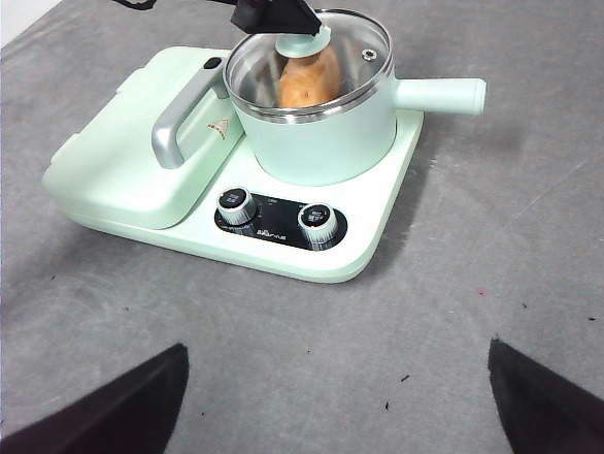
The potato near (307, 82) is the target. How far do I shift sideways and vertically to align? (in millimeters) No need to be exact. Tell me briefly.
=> Just 28mm left and 58mm up.
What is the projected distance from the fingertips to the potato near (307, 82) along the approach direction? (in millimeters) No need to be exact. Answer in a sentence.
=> The potato near (307, 82) is 342mm ahead.
